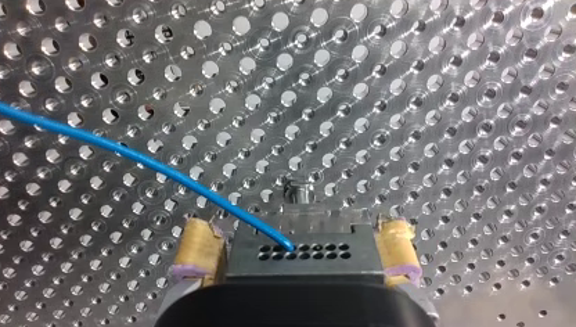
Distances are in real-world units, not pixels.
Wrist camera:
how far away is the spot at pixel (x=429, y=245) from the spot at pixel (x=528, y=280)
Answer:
Roughly 0.080 metres
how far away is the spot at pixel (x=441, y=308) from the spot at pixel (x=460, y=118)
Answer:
Roughly 0.144 metres
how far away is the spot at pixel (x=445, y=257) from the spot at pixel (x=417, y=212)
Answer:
Roughly 0.042 metres
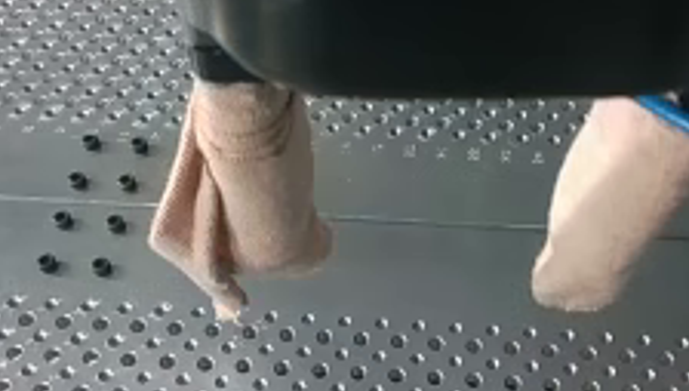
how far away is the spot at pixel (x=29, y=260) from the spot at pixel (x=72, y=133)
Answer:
Roughly 0.096 metres
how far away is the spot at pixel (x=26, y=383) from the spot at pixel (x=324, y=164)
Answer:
Roughly 0.208 metres
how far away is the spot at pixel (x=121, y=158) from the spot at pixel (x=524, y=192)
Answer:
Roughly 0.247 metres
